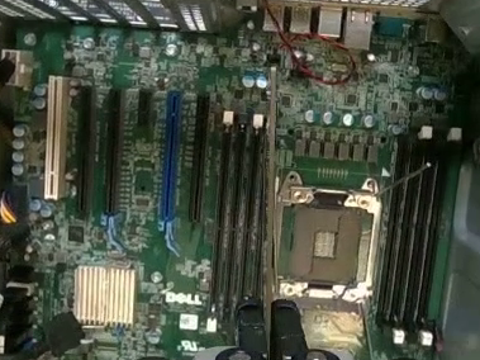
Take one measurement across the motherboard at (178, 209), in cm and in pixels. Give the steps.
Real span ≈ 30.7 cm
Edge pixels: (27, 213), (453, 202)
Span in pixels = √((453 − 27)² + (213 − 202)²) = 426 px
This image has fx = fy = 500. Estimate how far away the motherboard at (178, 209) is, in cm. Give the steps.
Depth = focal length × real span / span in pixels = 500 × 30.7 / 426 = 36.0 cm
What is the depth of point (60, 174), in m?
0.349
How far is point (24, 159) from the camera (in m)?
0.357
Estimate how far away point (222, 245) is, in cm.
36.4
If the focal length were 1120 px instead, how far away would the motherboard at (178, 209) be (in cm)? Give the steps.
Depth = focal length × real span / span in pixels = 1120 × 30.7 / 426 = 80.7 cm
